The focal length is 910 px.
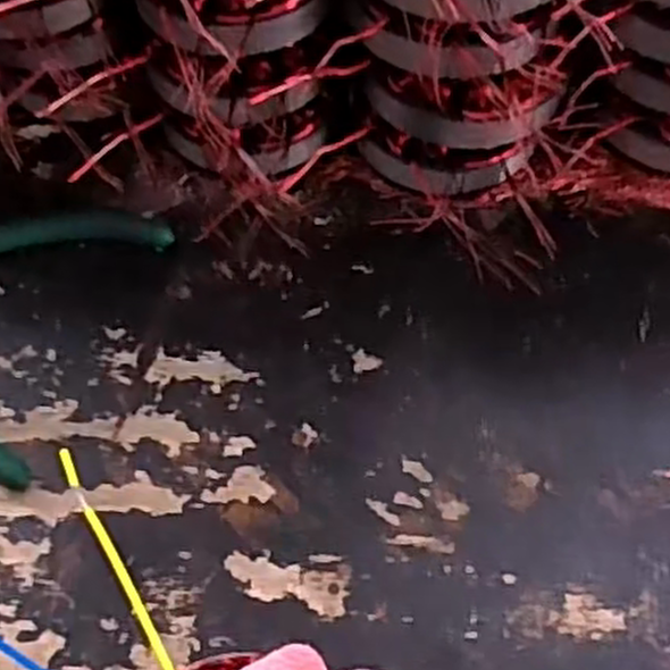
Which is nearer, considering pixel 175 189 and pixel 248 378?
pixel 248 378

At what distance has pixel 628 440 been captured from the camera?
36.7cm

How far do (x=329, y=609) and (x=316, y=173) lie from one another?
199mm

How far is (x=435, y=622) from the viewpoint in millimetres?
334

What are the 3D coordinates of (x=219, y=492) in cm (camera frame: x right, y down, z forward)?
(-4.6, 6.2, 35.6)

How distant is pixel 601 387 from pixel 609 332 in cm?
2.6

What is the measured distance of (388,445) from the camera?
36.6cm

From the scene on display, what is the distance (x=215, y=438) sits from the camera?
36.7cm

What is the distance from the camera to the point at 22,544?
1.129 feet

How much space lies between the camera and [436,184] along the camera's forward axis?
0.40 metres

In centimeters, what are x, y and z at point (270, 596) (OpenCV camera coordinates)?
(-2.4, 9.7, 33.7)

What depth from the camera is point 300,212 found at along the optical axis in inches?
16.38

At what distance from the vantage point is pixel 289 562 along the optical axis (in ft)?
1.12

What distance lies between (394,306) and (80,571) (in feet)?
0.55

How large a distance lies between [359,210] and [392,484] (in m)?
0.13

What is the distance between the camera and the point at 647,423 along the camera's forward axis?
0.37m

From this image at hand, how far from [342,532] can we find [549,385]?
0.10 meters

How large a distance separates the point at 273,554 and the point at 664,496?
15.2 cm

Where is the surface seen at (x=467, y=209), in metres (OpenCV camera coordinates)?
(0.059, -0.057, 0.414)

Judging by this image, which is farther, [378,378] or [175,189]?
[175,189]
